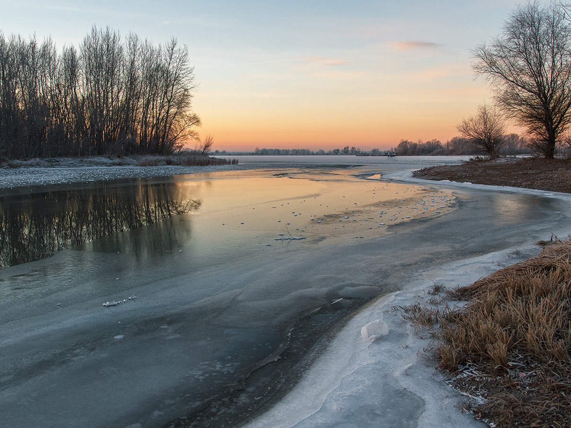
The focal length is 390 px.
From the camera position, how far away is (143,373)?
10.9 ft

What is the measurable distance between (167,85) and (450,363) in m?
57.0

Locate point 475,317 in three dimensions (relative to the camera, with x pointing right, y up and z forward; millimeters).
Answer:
(1711, -935, 3576)

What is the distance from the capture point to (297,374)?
3.31 metres

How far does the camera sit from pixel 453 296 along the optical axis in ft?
15.3

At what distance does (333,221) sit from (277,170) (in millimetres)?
29816

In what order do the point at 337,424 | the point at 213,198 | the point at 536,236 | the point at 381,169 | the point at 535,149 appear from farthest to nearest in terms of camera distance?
the point at 381,169 > the point at 535,149 > the point at 213,198 > the point at 536,236 > the point at 337,424

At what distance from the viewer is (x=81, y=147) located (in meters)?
44.2

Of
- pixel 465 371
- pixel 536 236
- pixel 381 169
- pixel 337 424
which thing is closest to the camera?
pixel 337 424

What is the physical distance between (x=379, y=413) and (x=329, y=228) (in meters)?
6.83

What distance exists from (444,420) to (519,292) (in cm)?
210

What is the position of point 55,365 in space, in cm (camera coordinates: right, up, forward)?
(-207, -136, 344)

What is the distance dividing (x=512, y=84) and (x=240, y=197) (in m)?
22.7

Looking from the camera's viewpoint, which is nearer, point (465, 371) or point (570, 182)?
point (465, 371)

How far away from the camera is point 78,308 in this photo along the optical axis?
4.71 m

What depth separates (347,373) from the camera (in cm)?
323

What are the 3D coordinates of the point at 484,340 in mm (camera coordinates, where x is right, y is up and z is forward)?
(1620, -1032, 3235)

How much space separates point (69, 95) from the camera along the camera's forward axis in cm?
4670

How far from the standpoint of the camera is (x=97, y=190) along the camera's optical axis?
715 inches

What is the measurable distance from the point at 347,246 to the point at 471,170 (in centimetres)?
2252

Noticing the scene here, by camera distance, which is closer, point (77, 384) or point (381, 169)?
point (77, 384)

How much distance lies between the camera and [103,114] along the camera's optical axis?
156ft

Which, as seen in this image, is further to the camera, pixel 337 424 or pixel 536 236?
pixel 536 236
